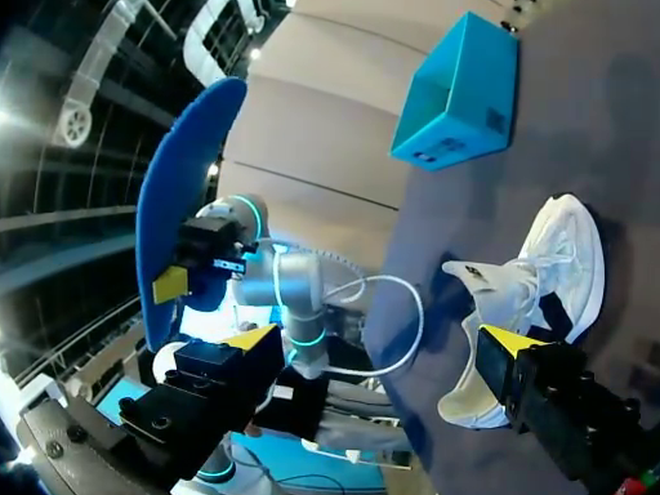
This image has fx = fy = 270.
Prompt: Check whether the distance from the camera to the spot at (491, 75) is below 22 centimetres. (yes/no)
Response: No.

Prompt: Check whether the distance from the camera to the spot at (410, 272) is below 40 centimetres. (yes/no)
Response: No.

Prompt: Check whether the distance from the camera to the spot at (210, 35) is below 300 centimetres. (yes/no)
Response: No.

